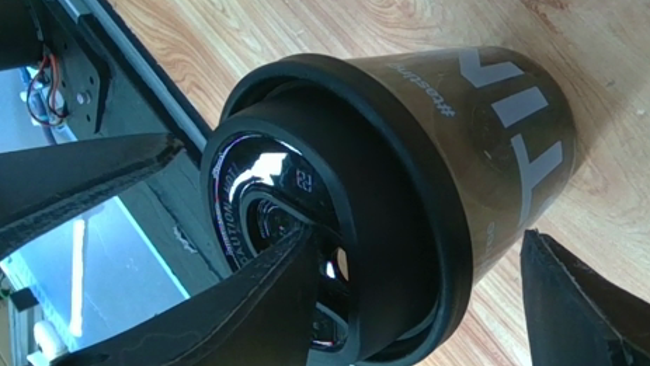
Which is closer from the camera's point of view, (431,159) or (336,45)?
(431,159)

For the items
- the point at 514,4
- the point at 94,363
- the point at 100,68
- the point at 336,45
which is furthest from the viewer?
the point at 100,68

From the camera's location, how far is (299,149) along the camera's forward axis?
0.137m

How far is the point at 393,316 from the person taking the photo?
142 millimetres

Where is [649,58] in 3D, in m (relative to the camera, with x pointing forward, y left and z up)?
(0.180, -0.104, 0.040)

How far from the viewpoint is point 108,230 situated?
1.888 feet

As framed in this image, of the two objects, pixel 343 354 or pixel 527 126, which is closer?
pixel 343 354

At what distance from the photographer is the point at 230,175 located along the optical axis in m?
0.164

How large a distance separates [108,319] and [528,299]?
606 mm

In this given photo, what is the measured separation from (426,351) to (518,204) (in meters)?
0.047

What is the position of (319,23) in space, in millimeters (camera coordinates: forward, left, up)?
(291, 1, 77)

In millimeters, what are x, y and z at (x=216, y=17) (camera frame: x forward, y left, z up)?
(353, 59, 94)

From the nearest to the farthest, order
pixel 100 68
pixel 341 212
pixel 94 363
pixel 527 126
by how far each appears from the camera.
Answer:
1. pixel 94 363
2. pixel 341 212
3. pixel 527 126
4. pixel 100 68

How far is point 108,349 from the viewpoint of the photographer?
8.2 cm

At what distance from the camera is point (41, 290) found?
0.828m

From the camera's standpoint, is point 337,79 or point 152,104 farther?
point 152,104

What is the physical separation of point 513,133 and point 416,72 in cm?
3.3

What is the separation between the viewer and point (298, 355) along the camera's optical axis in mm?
131

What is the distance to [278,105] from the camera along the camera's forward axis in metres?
0.148

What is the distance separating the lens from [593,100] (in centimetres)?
19.9

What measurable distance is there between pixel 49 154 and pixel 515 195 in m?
0.131

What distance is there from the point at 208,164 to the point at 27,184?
46 millimetres

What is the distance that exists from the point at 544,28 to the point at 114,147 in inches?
5.66
